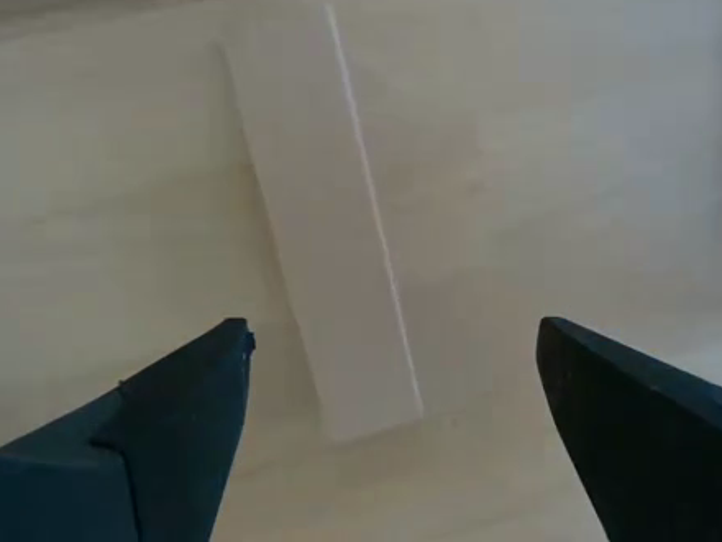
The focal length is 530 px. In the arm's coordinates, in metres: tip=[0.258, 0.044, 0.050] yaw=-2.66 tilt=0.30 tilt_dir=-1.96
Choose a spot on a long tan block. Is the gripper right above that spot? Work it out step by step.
Long tan block: pixel (322, 220)
Where the gripper would land: (330, 285)
Offset right in the picture ~ -0.002 m
Offset up in the picture ~ 0.020 m
Picture right, in the arm's axes = (cos(yaw), sin(yaw)) = (cos(-2.66), sin(-2.66)) = (-0.886, -0.463)
Picture up, in the arm's axes = (-sin(yaw), cos(yaw)) = (0.463, -0.886)
Move = offset right * picture right + offset up * picture up = -0.002 * (-0.886, -0.463) + 0.020 * (0.463, -0.886) = (0.011, -0.017) m
Target = tip + move = (0.258, 0.044) + (0.011, -0.017) = (0.269, 0.027) m
Length of the move = sqrt(0.011**2 + (-0.017)**2) = 0.02025 m
Lined up (within 0.02 m)? 0.02025 >= 0.02, so no
